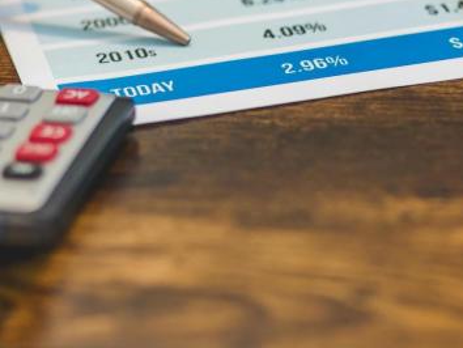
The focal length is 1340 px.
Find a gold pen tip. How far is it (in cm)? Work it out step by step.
Position in the image: (162, 26)
Opposite edges: (140, 13), (190, 42)
Span in the image = √((190 - 140)² + (42 - 13)²) = 58 px
Actual span ≈ 2.1 cm
Distance from the camera = focal length · actual span / span in the image = 1340 · 2.1 / 58 = 48.5 cm
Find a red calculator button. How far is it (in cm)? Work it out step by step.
Position in the image: (77, 97)
Opposite edges: (56, 97), (98, 97)
Span in the image = 98 - 56 = 42 px
Actual span ≈ 1.3 cm
Distance from the camera = focal length · actual span / span in the image = 1340 · 1.3 / 42 = 41.5 cm
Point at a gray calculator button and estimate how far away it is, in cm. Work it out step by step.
Position in the image: (66, 114)
Opposite edges: (46, 115), (86, 111)
Span in the image = √((86 - 46)² + (115 - 111)²) = 40 px
Actual span ≈ 1.3 cm
Distance from the camera = focal length · actual span / span in the image = 1340 · 1.3 / 40 = 43.5 cm
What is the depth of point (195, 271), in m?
0.398
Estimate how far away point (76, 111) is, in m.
0.425
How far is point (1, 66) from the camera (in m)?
0.477
